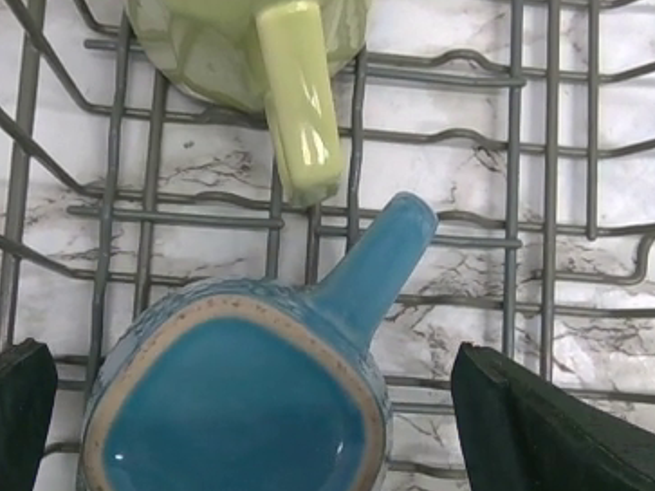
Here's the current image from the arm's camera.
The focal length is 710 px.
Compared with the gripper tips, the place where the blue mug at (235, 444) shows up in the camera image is lower.
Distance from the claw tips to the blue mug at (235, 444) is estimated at 0.024 m.
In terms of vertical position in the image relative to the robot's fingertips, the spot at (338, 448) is further down.
